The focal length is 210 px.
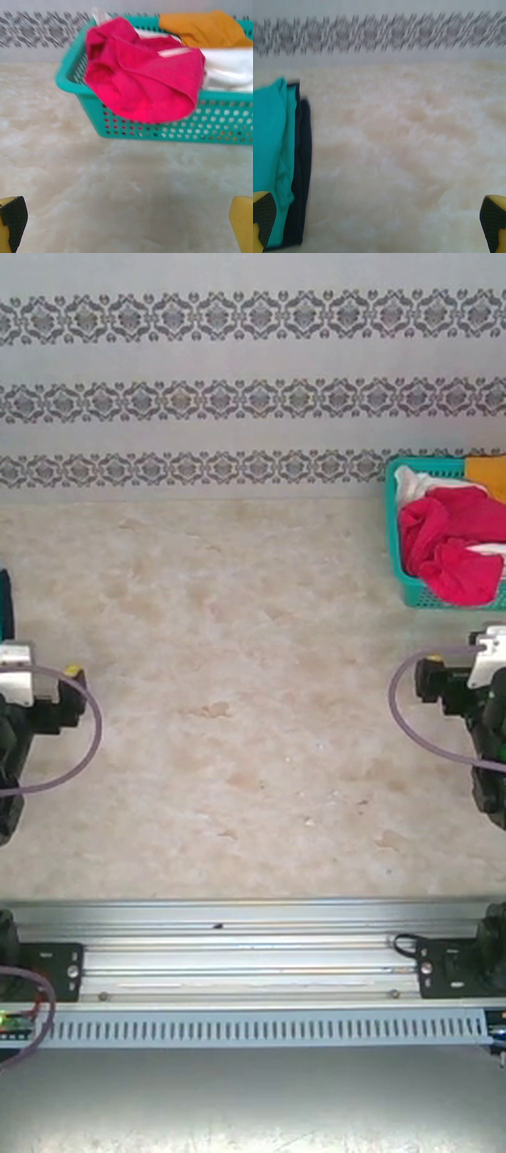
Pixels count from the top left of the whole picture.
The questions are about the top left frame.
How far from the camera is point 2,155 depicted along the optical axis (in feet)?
0.897

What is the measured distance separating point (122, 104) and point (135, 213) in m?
0.116

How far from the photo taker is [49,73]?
17.19 inches

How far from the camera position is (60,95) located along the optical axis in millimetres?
377

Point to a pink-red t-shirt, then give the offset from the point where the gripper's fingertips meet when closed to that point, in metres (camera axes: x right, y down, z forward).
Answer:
(142, 73), offset (0.014, -0.084, 0.095)

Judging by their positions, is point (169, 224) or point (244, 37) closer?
point (169, 224)

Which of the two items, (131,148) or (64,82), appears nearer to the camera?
(64,82)

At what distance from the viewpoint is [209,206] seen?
0.225 metres

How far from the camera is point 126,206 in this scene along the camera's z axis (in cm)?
22.4

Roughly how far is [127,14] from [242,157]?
333 mm

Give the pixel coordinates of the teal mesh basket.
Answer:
(243, 121)

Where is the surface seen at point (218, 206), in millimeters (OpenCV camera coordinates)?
(101, 87, 225)

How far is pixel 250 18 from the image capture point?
41.1 centimetres

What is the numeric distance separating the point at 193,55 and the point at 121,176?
0.512 feet

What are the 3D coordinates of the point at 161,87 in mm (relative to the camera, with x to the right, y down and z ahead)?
(30, -34, 181)

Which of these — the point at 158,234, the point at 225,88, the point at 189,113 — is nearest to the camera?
the point at 189,113

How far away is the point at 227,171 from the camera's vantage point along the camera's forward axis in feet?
0.848

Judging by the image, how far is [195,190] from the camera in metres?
0.239

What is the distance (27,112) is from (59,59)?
0.600 feet
